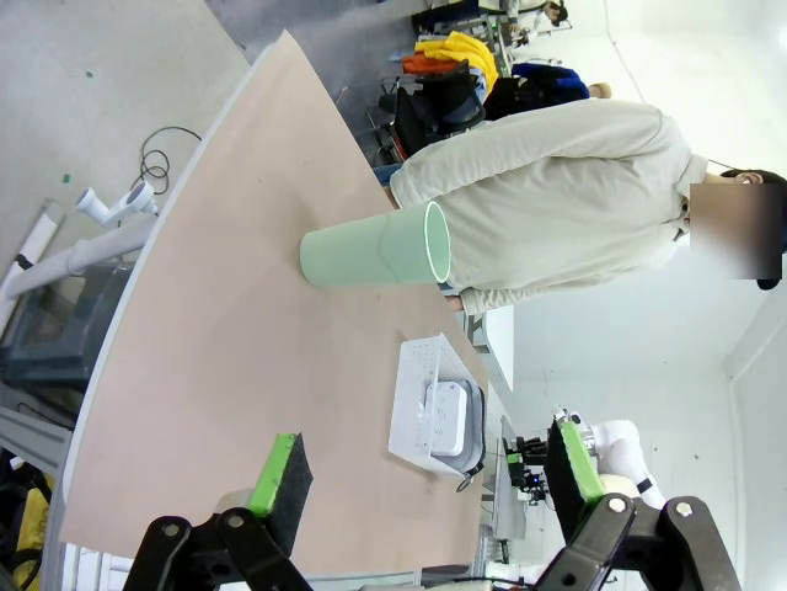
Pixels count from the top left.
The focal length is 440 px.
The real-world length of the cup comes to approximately 173mm.
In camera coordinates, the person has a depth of 826mm.
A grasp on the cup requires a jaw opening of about 72mm.
